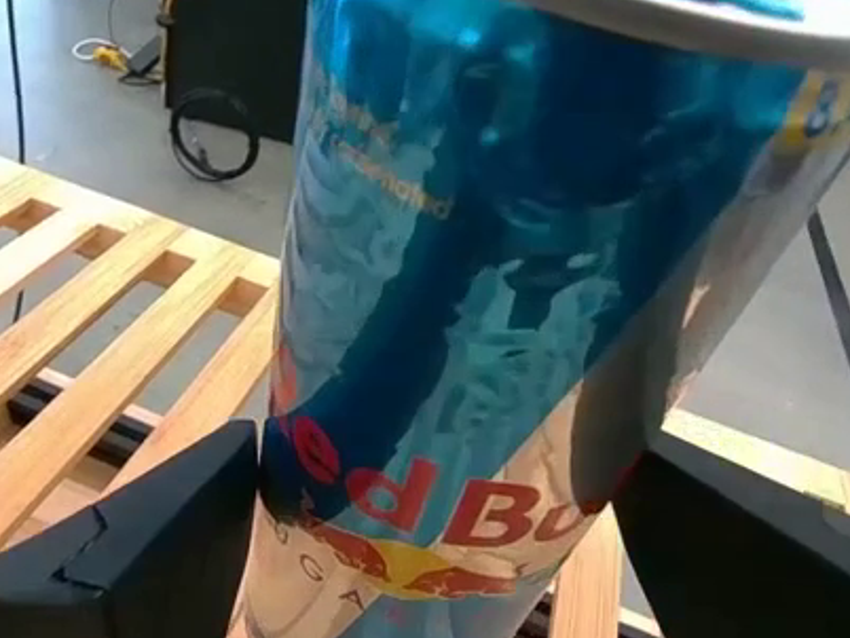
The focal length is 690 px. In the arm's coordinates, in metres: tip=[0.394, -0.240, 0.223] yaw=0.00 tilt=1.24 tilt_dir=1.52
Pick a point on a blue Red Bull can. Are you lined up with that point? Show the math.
Blue Red Bull can: pixel (529, 303)
Going straight down, the gripper lands at: (383, 631)
Gap right in the picture: about -0.002 m
Gap up in the picture: about -0.022 m (measured in the arm's xy plane; from this camera angle, the point appears above the landing spot)
Picture right, in the arm's axes = (cos(yaw), sin(yaw)) = (cos(0.00), sin(0.00)) = (1.000, 0.000)
Picture up, in the arm's axes = (-sin(yaw), cos(yaw)) = (0.000, 1.000)
Move = gap right * picture right + gap up * picture up = -0.002 * (1.000, 0.000) + (-0.022) * (0.000, 1.000) = (-0.002, -0.022) m
Target = tip + move = (0.394, -0.240) + (-0.002, -0.022) = (0.392, -0.262) m
Distance to move = sqrt((-0.002)^2 + (-0.022)^2) = 0.022 m
Lined up (within 0.02 m)? 0.022 >= 0.02, so no
